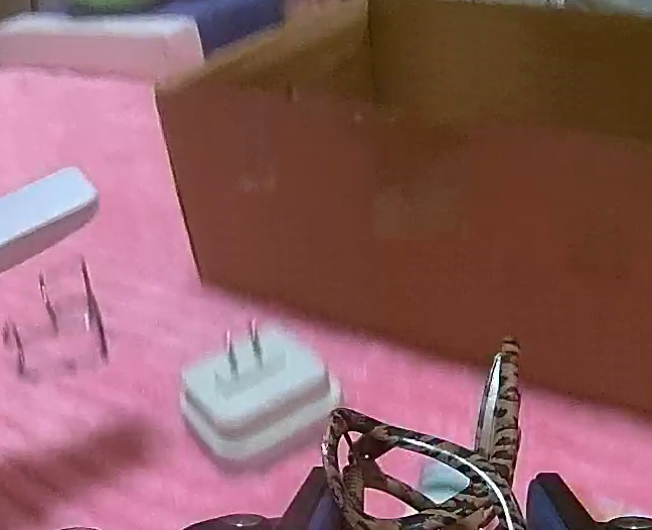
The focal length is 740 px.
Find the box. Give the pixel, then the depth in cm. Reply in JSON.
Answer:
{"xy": [519, 238], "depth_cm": 30.0}

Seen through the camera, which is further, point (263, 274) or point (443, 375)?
point (263, 274)

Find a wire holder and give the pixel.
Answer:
(56,328)

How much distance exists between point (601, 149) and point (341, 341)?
176 mm

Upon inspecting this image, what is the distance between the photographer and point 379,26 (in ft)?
1.732

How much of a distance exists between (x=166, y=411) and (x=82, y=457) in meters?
0.048

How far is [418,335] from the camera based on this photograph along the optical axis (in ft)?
1.191

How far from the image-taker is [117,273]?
47.2 cm

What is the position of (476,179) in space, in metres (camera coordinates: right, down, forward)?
(0.060, -0.035, 0.298)

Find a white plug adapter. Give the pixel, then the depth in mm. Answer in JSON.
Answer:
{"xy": [258, 399], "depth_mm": 312}

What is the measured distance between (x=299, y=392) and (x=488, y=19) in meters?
0.297

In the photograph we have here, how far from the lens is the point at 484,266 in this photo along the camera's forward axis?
318mm

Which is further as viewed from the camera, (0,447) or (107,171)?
(107,171)

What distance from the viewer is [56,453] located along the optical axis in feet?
1.087

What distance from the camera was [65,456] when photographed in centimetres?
33.1

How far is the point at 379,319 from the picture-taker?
37.4 centimetres

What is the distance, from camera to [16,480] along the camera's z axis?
31.8 centimetres

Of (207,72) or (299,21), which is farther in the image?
(299,21)

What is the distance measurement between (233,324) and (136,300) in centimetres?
7.1

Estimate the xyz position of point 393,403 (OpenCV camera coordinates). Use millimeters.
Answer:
(31, 63, 340)
